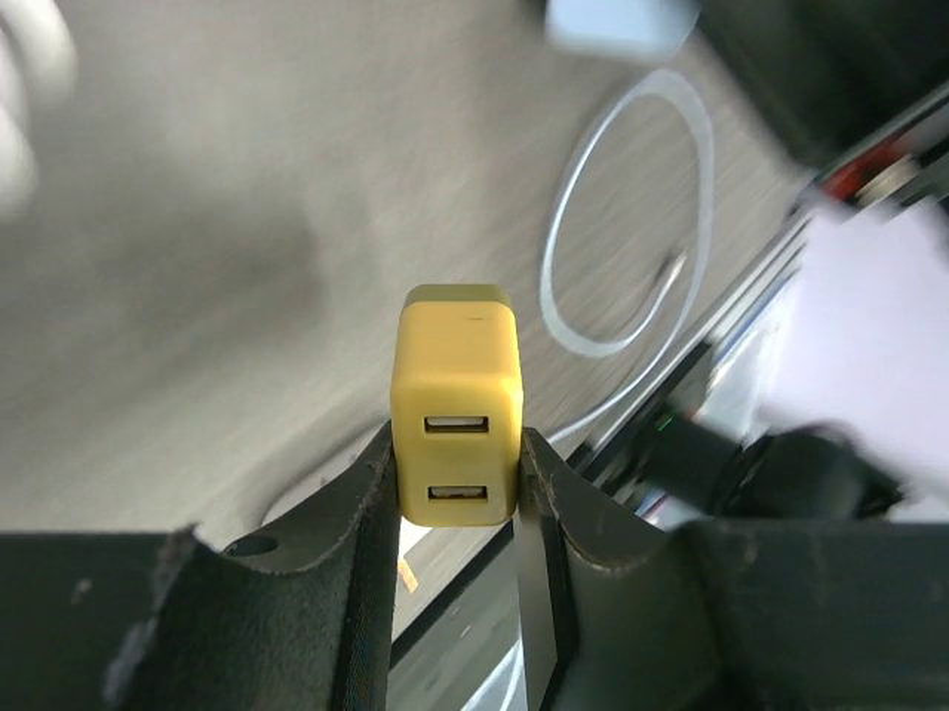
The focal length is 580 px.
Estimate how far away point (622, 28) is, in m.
0.176
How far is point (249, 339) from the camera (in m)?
0.158
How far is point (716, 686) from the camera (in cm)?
3.9
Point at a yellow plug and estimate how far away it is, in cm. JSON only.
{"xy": [455, 374], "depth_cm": 11.1}
